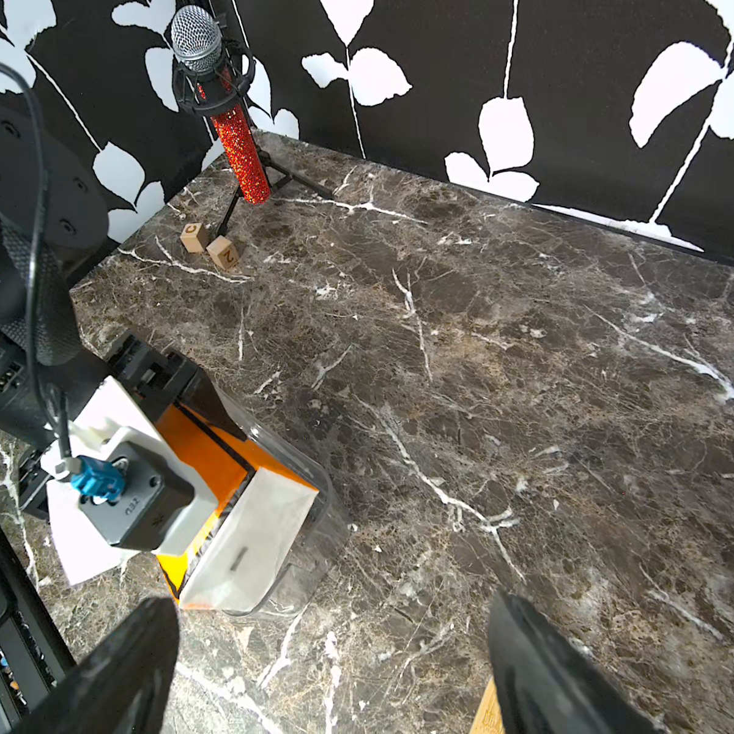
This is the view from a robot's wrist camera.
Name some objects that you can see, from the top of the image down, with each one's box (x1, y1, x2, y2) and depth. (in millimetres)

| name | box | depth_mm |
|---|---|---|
| red glitter microphone | [171, 5, 271, 204] | 423 |
| small wooden cube | [180, 223, 210, 254] | 632 |
| small wooden cube | [206, 236, 239, 270] | 605 |

